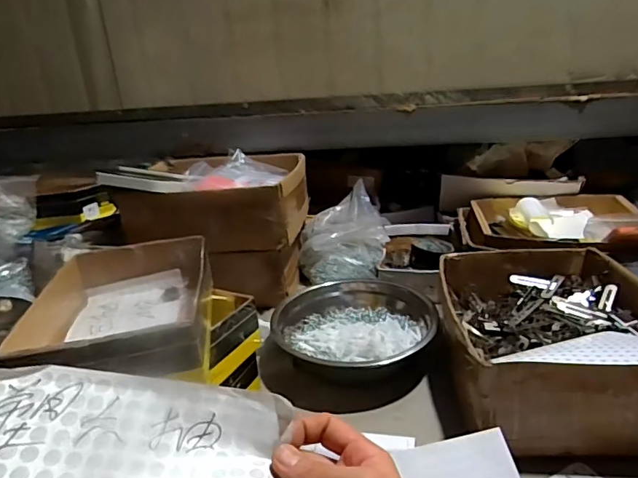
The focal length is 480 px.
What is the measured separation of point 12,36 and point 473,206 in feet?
3.386

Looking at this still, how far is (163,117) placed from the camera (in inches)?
40.86

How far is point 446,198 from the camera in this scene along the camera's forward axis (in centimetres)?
102.5

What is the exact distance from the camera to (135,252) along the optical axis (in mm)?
642

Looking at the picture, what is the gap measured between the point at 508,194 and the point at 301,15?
0.541m

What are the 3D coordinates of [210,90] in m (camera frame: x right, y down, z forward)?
(-0.222, -0.306, 0.995)

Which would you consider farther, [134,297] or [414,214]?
[414,214]

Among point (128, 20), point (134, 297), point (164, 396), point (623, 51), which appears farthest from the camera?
point (128, 20)

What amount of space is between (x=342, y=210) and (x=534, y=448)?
1.884 feet

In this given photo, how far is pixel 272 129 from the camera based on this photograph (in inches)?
40.22

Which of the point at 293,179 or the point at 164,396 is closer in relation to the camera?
the point at 164,396

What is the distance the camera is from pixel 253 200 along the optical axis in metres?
0.813

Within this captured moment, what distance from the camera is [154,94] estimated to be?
1012 mm

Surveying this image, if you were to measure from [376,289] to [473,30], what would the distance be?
52.0 centimetres

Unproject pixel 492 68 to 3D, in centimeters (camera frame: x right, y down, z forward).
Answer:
(32.7, -32.2, 90.4)

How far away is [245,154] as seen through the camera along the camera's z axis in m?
1.026

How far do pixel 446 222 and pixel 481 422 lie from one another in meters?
0.561

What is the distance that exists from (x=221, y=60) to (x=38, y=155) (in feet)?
1.674

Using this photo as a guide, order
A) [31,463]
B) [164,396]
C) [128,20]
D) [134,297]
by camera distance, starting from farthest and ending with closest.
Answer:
1. [128,20]
2. [134,297]
3. [164,396]
4. [31,463]

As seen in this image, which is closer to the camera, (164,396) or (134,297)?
(164,396)

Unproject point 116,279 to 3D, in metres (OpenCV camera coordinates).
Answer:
(-0.272, 0.055, 0.647)

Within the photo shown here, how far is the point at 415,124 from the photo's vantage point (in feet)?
3.136

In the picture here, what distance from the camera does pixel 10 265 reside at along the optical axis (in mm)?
857
